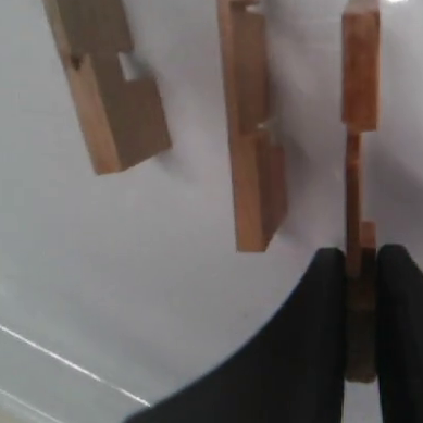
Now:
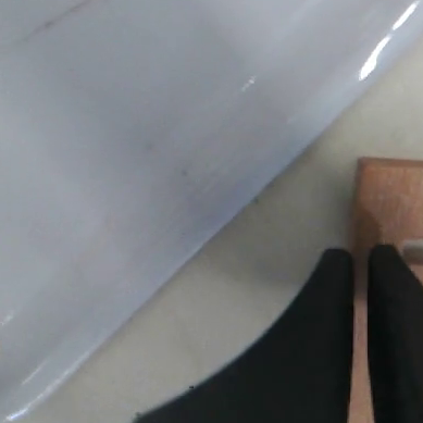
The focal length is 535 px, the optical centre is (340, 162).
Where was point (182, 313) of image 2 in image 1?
out of view
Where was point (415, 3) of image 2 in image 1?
out of view
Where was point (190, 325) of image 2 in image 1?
out of view
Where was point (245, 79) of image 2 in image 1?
out of view
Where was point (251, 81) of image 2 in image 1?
out of view
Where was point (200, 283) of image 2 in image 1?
out of view
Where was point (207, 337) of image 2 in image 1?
out of view
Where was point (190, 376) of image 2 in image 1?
out of view
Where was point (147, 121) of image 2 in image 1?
out of view
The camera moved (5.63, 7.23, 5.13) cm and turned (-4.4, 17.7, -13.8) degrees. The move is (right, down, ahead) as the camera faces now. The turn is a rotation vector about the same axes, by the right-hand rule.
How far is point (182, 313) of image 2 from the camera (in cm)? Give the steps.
Match in image 1: out of view, so can't triangulate
Depth ~ 12.9 cm
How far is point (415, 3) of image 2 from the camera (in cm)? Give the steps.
Match in image 1: out of view, so can't triangulate
Depth ~ 11.1 cm
